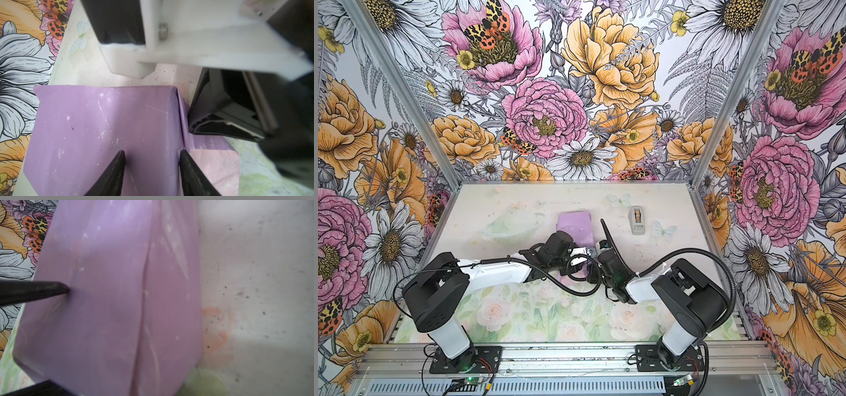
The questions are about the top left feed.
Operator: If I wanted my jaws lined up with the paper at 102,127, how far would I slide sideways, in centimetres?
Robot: left 5.0 centimetres
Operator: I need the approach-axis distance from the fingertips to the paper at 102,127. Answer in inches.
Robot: 1.0 inches
